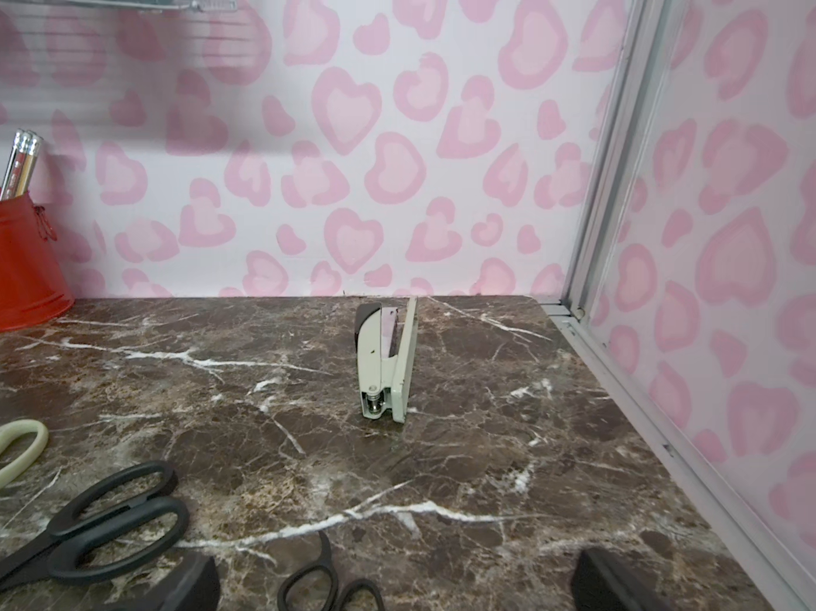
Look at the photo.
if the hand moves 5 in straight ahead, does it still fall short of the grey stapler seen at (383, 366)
Yes
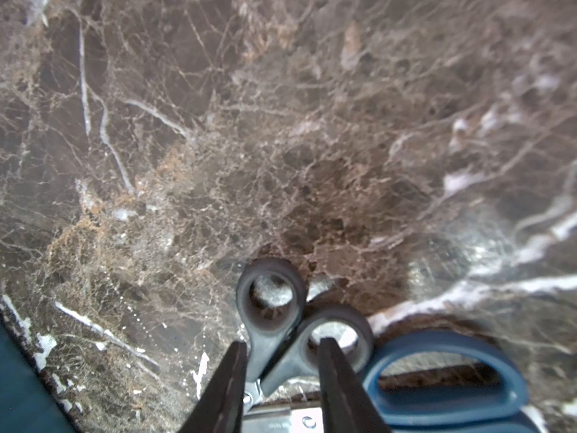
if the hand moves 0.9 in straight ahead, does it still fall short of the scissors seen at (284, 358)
No
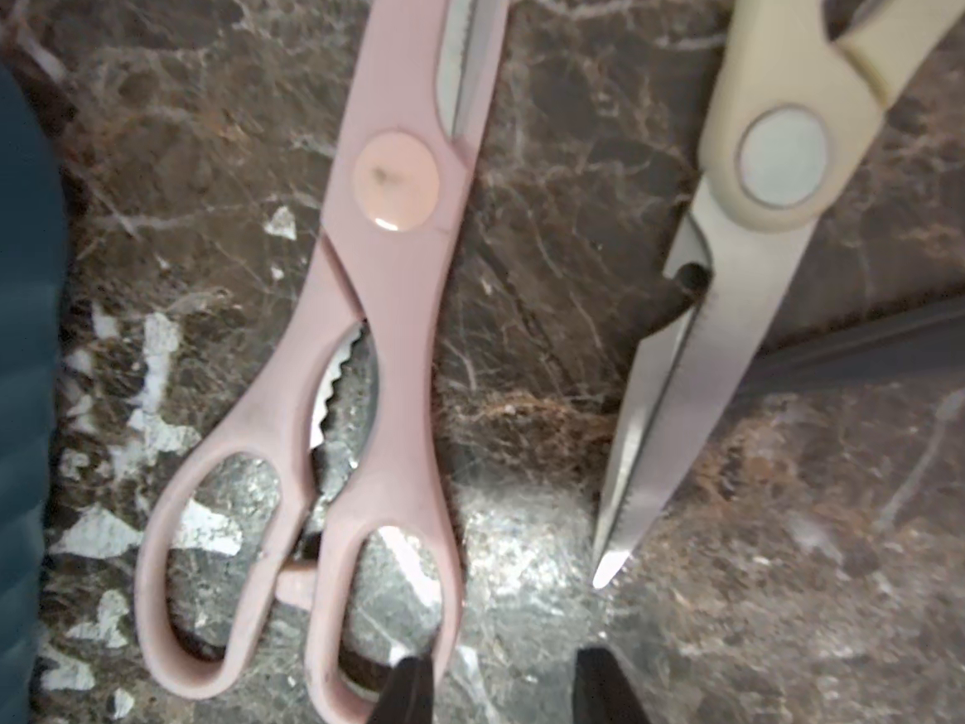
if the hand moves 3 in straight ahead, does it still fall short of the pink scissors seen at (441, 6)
No
